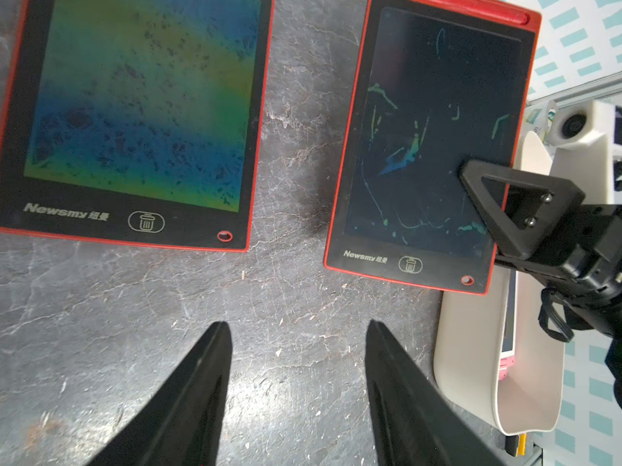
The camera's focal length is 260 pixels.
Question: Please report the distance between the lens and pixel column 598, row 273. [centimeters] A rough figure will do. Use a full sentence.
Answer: Measured from the camera, pixel column 598, row 273 is 20 centimetres away.

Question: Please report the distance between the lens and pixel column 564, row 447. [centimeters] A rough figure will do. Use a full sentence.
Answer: Measured from the camera, pixel column 564, row 447 is 60 centimetres away.

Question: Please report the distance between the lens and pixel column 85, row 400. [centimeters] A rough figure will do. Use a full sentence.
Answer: Measured from the camera, pixel column 85, row 400 is 14 centimetres away.

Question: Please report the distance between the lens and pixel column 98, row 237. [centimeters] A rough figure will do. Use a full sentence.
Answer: Measured from the camera, pixel column 98, row 237 is 15 centimetres away.

